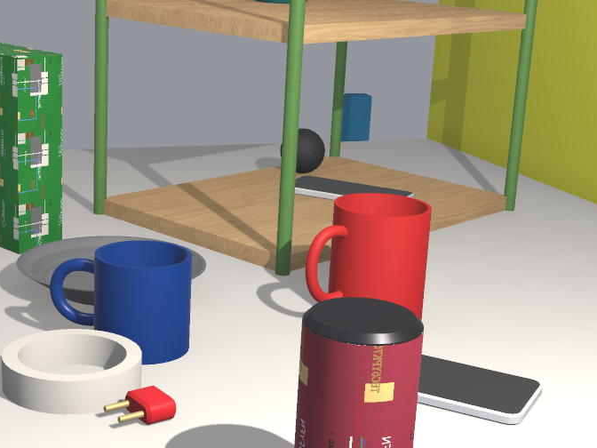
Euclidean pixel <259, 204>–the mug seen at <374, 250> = 363 mm
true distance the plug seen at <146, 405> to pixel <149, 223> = 477 mm
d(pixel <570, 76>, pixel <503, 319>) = 576 mm
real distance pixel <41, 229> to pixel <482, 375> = 481 mm
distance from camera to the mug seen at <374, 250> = 912 mm
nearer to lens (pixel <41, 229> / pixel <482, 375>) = pixel <482, 375>
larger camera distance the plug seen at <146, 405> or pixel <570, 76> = pixel <570, 76>
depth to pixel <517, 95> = 1327 mm
